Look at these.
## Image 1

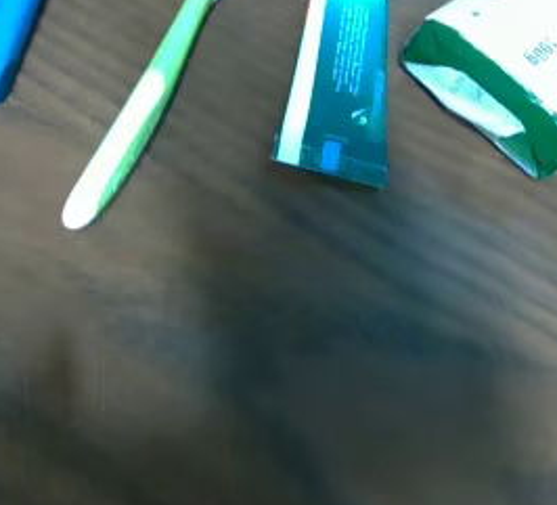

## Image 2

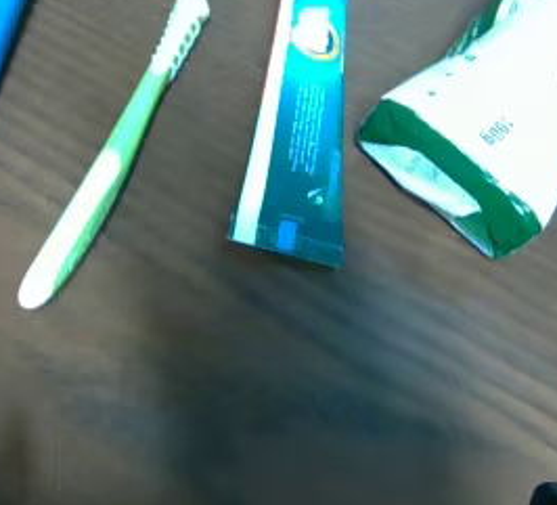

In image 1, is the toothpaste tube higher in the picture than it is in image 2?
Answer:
yes
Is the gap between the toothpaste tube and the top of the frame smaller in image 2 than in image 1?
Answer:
no
